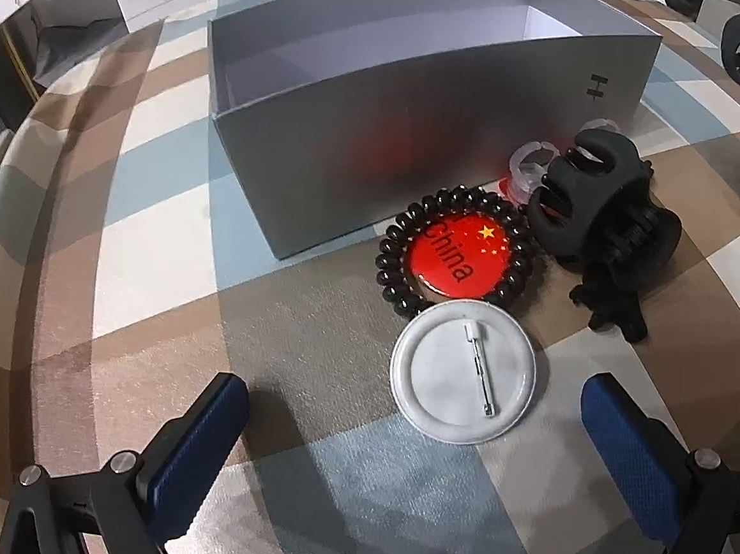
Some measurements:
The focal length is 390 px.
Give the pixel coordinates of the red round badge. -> (x=457, y=253)
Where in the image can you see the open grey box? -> (x=414, y=132)
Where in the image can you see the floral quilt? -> I can't tell, because I don't see any floral quilt.
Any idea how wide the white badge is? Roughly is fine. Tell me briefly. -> The white badge: about 4 centimeters.
